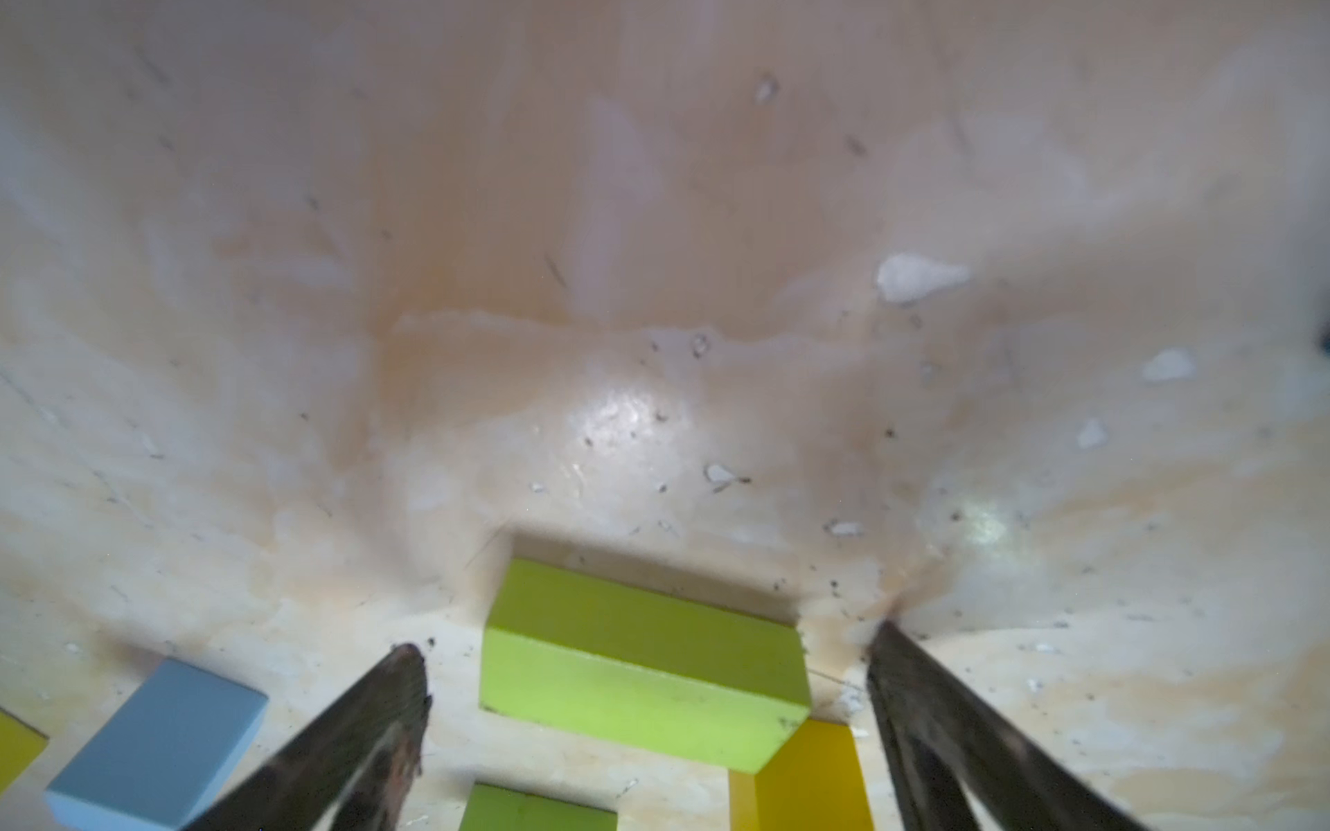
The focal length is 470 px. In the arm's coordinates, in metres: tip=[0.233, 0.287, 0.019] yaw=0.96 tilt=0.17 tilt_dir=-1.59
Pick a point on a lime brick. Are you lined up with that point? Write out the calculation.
Lime brick: pixel (641, 669)
Where the gripper would land: (653, 667)
Error right in the picture ≈ 0.000 m
Error up in the picture ≈ 0.012 m
Picture right, in the arm's axes = (cos(yaw), sin(yaw)) = (cos(0.96), sin(0.96)) = (0.574, 0.819)
Picture up, in the arm's axes = (-sin(yaw), cos(yaw)) = (-0.819, 0.574)
Move = error right × picture right + error up × picture up = 0.000 × (0.574, 0.819) + 0.012 × (-0.819, 0.574) = (-0.010, 0.007) m
New position = tip + move = (0.233, 0.287) + (-0.010, 0.007) = (0.223, 0.294) m
Distance to move = √((-0.010)² + 0.007²) = 0.012 m
Lined up (within 0.02 m)? 0.012 < 0.02, so yes
